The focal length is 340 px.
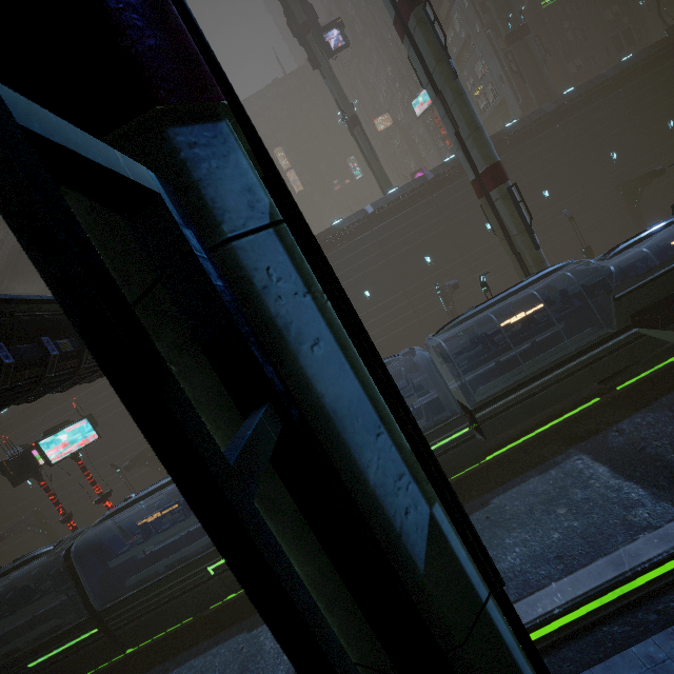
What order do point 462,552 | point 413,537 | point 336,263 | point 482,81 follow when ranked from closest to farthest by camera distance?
point 413,537 → point 462,552 → point 336,263 → point 482,81

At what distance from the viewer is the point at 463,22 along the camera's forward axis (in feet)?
129

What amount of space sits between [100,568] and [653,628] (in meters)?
18.3

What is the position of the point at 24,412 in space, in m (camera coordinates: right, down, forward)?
(-28.45, 6.86, 30.70)

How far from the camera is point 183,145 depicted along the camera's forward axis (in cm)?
128

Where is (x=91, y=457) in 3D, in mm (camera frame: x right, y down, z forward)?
(-22609, 11087, 30984)

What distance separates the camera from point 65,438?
18.1 meters

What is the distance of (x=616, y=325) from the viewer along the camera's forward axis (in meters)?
12.6

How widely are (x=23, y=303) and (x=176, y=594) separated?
474 inches

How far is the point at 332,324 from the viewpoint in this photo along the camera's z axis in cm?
147

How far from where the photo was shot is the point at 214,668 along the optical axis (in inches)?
472

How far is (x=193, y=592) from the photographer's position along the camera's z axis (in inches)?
524

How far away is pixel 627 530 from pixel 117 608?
1791 cm

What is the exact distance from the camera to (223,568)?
1322 cm

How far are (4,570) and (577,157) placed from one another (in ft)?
149

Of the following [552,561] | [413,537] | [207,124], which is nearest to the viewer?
[207,124]

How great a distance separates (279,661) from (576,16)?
62096mm

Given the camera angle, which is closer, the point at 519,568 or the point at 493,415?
the point at 519,568

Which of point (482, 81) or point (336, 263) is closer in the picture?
point (336, 263)

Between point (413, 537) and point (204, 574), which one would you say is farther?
point (204, 574)

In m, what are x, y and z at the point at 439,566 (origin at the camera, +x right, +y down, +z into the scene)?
(0.46, 1.03, 1.51)

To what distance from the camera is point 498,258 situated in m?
29.8

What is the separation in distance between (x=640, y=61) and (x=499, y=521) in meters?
40.4
